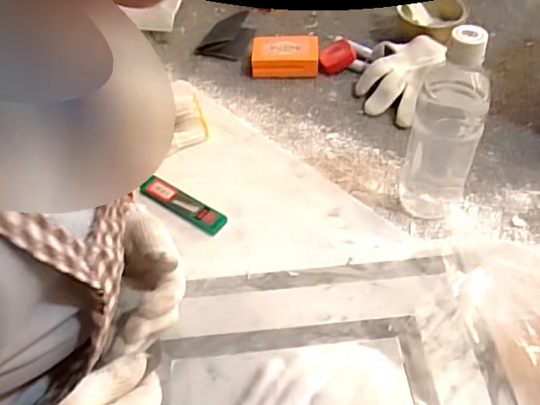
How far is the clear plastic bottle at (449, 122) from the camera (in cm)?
53.1
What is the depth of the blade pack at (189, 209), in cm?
59.3
